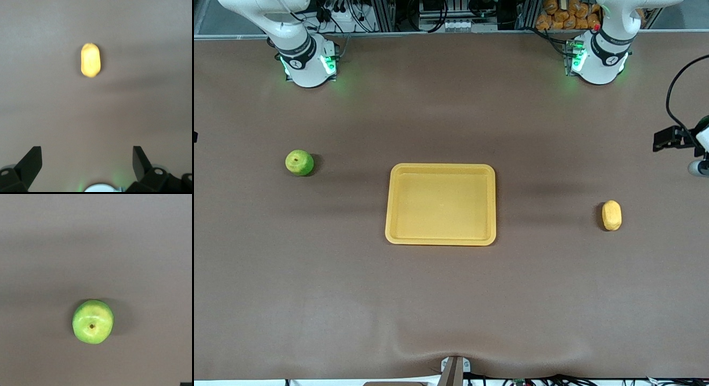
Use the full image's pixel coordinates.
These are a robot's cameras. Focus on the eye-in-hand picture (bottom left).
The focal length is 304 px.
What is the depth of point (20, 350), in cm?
64.4
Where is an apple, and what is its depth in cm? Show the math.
Location: (92, 321)
Endpoints: (86, 343), (98, 300)
Apparent size = sqrt((98 - 86)^2 + (343 - 300)^2) = 45 px
Actual size: about 8.3 cm
Distance from the camera = focal length * actual size / apparent size = 304 * 8.3 / 45 = 56.1 cm
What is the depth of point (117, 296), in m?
0.605
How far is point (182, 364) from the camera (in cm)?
64.2
